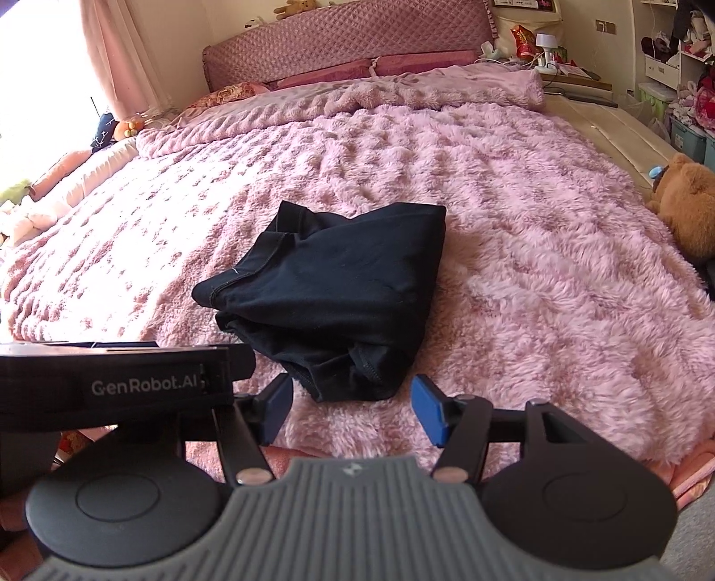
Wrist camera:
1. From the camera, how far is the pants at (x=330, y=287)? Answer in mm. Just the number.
316
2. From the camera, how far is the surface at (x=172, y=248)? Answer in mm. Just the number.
532
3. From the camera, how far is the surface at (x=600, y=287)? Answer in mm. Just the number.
249
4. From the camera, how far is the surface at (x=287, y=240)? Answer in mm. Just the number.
408
